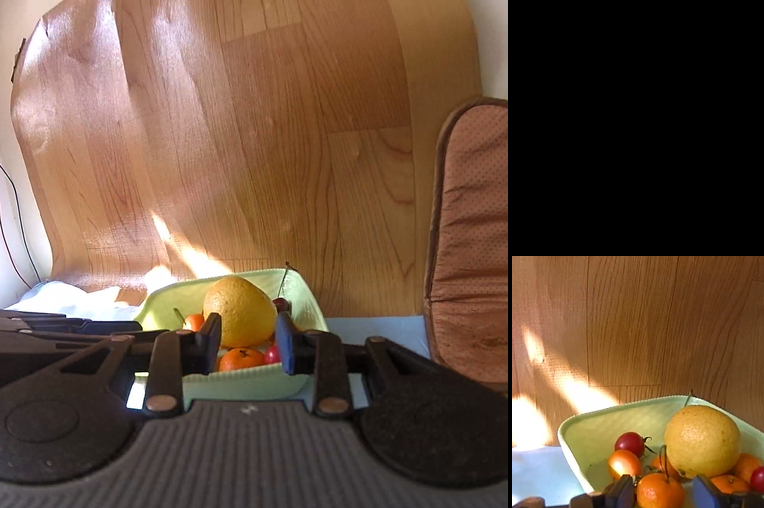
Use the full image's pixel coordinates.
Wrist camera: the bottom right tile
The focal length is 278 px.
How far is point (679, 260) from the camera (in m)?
0.25
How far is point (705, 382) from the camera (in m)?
0.35
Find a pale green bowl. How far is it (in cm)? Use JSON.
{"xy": [576, 429], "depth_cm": 25.7}
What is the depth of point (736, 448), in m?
0.22
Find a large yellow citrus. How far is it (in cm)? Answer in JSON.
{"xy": [701, 440], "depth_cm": 20.9}
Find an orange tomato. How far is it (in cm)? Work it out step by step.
Location: (624, 464)
Endpoints: (607, 466), (640, 460)
Apparent span = sqrt((640 - 607)^2 + (466 - 460)^2) = 34 px
Actual span: about 3.0 cm
Distance from the camera = focal length * actual span / apparent span = 278 * 3.0 / 34 = 24.5 cm
